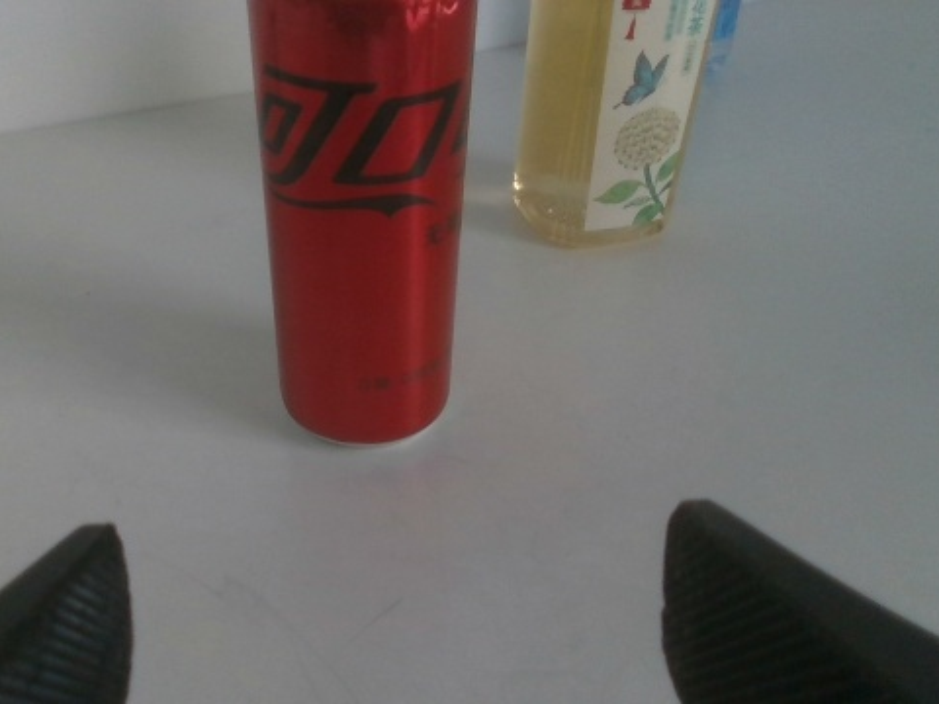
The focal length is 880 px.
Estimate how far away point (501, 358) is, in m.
0.329
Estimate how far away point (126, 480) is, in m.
0.275
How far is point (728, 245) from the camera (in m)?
0.401
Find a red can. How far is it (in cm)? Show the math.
Position in the image: (362, 216)
Endpoints: (267, 221), (460, 221)
Span in the image = 460 - 267 = 193 px
Real span: about 5.2 cm
Depth = focal length * real span / span in the image = 880 * 5.2 / 193 = 23.7 cm
